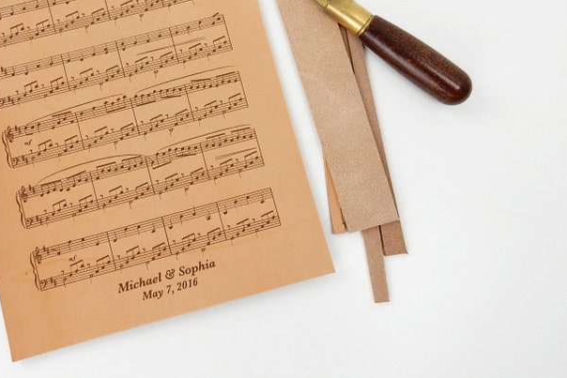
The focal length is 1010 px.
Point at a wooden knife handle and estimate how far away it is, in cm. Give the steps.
Position in the image: (417, 61)
Edge pixels: (367, 26), (467, 97)
Span in pixels = √((467 − 367)² + (97 − 26)²) = 123 px
Actual span ≈ 7.8 cm
Distance from the camera = focal length × actual span ÷ span in pixels = 1010 × 7.8 ÷ 123 = 64.0 cm
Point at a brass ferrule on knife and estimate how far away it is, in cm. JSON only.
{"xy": [340, 7], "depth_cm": 64.5}
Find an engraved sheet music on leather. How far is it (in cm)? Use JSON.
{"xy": [123, 124], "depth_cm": 64.9}
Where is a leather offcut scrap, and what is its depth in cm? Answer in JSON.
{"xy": [328, 78], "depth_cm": 65.7}
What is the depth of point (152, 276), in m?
0.64
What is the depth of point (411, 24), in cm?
66.8
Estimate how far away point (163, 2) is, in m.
0.66
